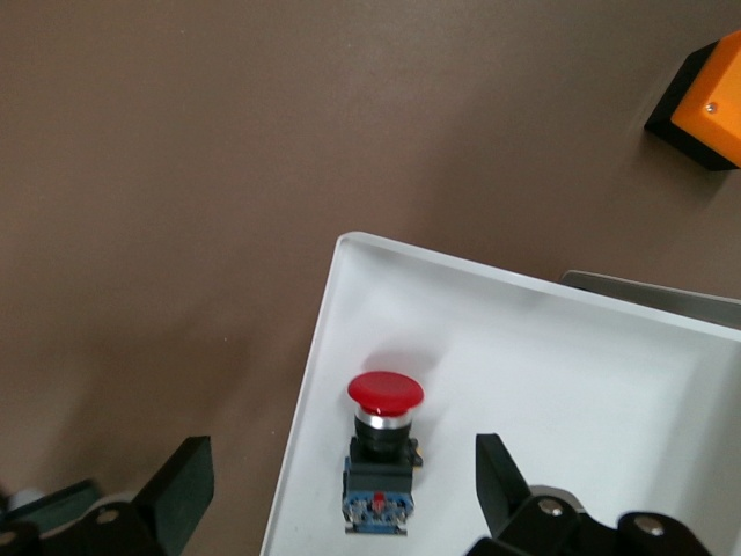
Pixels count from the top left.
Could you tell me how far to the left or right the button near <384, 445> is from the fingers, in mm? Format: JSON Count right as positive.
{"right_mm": 17}
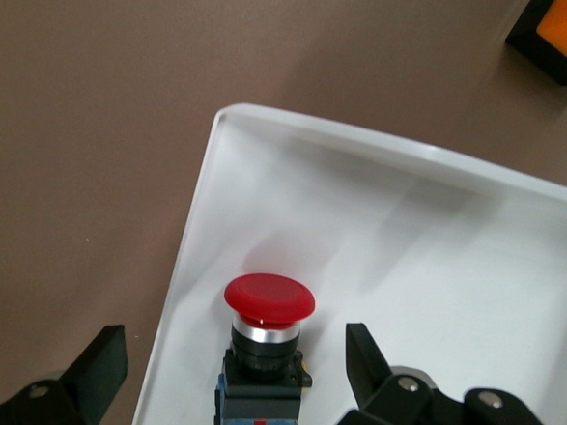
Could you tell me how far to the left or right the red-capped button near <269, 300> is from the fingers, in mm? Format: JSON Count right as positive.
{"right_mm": 15}
